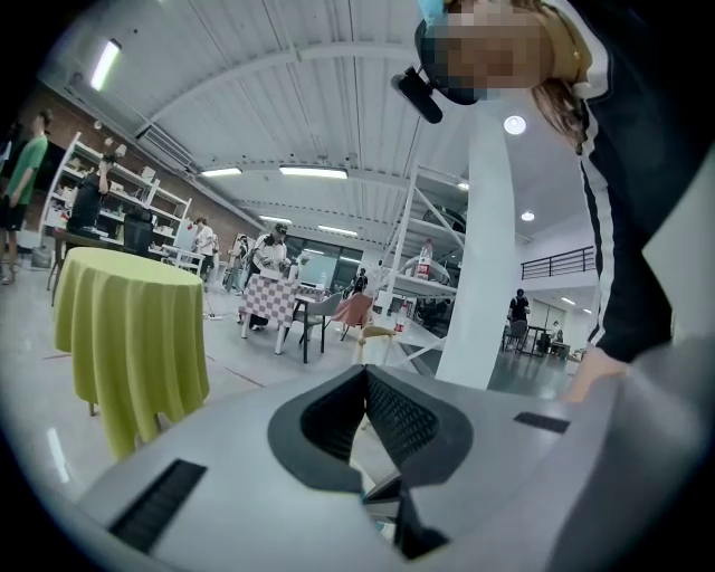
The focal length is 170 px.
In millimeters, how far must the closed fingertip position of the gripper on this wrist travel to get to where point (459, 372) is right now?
1057

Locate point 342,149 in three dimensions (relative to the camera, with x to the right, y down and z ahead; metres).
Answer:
(-0.297, -2.108, 2.222)

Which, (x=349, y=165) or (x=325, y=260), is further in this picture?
(x=325, y=260)

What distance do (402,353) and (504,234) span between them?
1.928 meters

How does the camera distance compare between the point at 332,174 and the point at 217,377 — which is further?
the point at 332,174

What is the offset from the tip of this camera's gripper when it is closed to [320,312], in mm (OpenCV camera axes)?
(-433, 243, 1583)

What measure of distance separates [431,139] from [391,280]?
6.731 ft

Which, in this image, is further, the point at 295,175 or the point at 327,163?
the point at 295,175

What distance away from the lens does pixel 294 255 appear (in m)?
5.047

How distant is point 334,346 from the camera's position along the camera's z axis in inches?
93.66

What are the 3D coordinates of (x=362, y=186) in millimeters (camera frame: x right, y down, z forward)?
(22, -1956, 3101)

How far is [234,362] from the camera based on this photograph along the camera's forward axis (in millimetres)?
1173

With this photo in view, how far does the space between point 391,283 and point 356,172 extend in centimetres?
248.5

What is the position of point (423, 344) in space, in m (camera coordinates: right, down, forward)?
(0.432, 0.423, 1.089)

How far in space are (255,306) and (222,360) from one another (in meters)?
0.679

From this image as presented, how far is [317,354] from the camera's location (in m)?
1.945

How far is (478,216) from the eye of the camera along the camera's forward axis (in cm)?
94.8

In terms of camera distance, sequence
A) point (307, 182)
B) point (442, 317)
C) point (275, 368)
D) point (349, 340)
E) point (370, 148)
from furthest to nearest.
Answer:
point (442, 317), point (307, 182), point (349, 340), point (370, 148), point (275, 368)

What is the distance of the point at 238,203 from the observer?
433.0 centimetres

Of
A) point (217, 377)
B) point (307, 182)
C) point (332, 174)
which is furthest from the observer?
point (307, 182)

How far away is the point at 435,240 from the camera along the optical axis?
140.7cm

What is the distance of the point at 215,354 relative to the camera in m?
1.146

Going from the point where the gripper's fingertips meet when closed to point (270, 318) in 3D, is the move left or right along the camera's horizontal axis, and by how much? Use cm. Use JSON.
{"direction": "left", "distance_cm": 96.3}

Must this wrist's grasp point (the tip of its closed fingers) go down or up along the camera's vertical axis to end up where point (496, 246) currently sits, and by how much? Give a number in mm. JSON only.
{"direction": "up", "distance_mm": 281}

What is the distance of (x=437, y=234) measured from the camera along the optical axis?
4.124 ft

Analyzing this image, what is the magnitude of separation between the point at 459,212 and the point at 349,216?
11.660ft

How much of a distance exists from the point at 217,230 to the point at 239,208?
102.2cm
